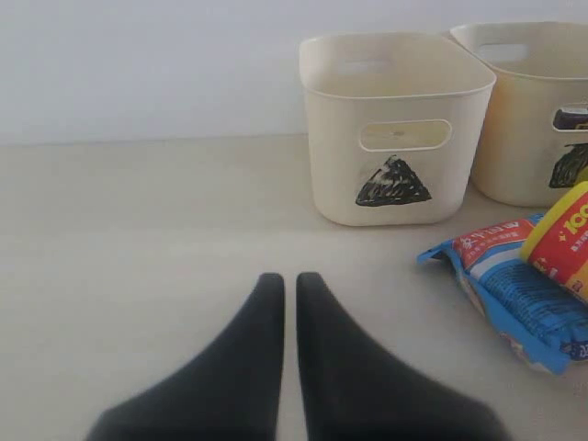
Question: What's the depth to the blue packet? Report lengths in mm.
Answer: About 308 millimeters from the camera.

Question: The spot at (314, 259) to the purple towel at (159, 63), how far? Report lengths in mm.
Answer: This photo doesn't show any purple towel.

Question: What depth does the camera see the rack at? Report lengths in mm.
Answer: I can't answer that: there isn't a rack in the photo.

Question: Work out how much farther the spot at (42, 359) lies from the camera than the spot at (407, 373) does. Report lengths in mm.
Answer: The spot at (42, 359) is 270 millimeters farther back.

